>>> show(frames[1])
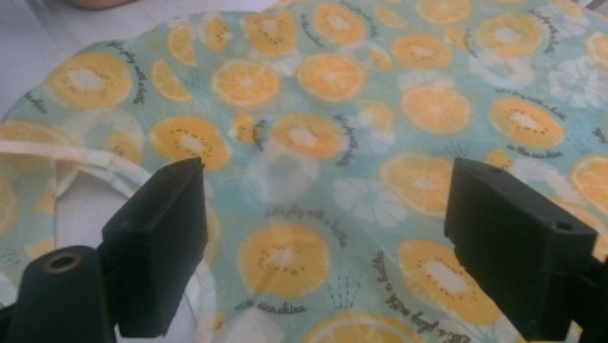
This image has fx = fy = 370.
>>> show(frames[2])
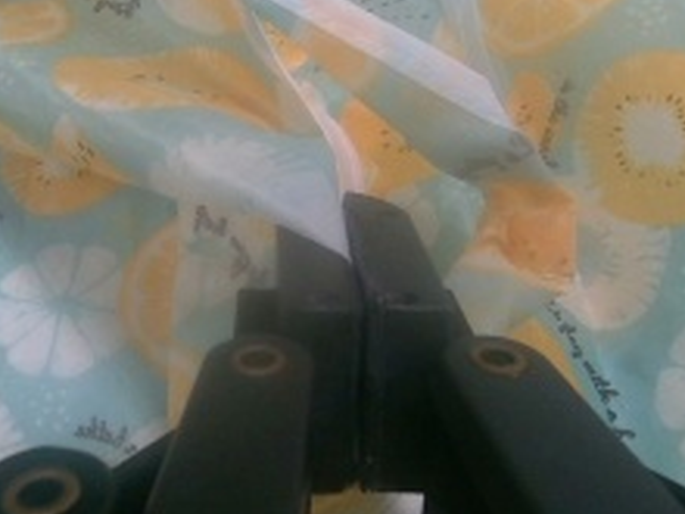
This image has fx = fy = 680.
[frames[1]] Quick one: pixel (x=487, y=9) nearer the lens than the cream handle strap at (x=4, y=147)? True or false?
false
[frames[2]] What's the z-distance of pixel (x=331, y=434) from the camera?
81 millimetres from the camera.
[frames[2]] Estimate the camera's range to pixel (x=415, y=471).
Roughly 83 millimetres.
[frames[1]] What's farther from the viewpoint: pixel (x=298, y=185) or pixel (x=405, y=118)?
Pixel (x=405, y=118) sits farther back.
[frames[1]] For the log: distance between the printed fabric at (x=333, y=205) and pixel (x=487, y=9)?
Roughly 241 millimetres in a straight line.
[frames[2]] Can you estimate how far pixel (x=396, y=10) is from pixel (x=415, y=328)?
About 113 millimetres.
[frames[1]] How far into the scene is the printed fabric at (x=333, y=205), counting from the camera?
Somewhere near 191 millimetres.
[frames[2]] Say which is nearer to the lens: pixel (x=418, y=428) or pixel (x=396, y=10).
Pixel (x=418, y=428) is nearer the lens.
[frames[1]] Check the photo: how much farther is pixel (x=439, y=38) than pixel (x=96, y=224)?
It's 107 millimetres farther away.
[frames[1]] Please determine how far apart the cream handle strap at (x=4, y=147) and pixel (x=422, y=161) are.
It comes to 225 millimetres.
